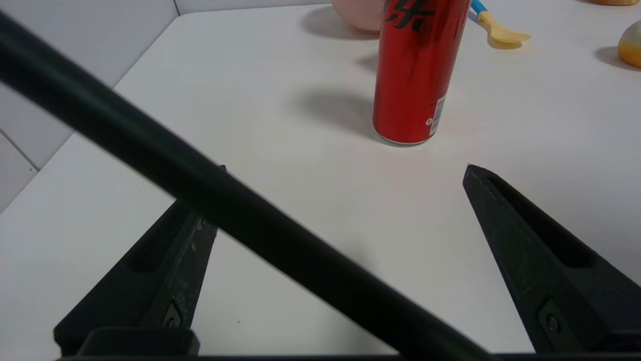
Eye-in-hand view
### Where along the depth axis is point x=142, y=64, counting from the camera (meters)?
0.423 m

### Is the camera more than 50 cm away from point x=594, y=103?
Nope

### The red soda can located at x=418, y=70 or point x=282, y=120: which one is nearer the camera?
The red soda can located at x=418, y=70

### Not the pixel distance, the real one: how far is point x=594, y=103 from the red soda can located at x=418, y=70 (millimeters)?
200 mm

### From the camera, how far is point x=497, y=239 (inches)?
4.0 in

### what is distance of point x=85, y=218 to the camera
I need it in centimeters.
23.6 cm

